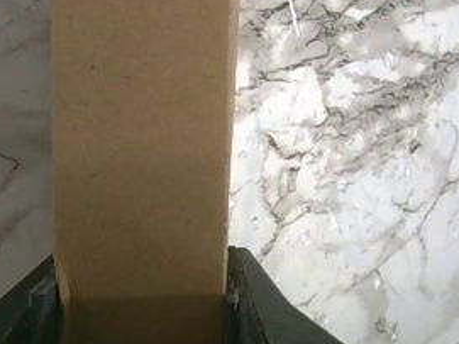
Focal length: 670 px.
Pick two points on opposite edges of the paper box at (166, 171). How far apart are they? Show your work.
Physical size ≈ 2.9 cm
Opposite edges: (55, 171), (227, 171)
Size in the image = 227 - 55 = 172 px
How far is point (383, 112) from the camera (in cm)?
34.2
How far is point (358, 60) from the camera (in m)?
0.320
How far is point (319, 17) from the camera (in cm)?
29.6
